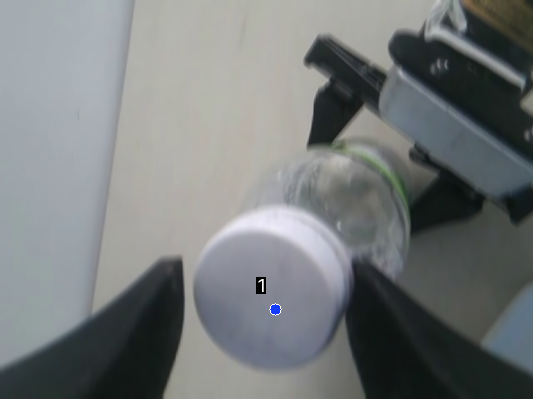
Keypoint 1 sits 1.8cm from the gripper's fingertips.
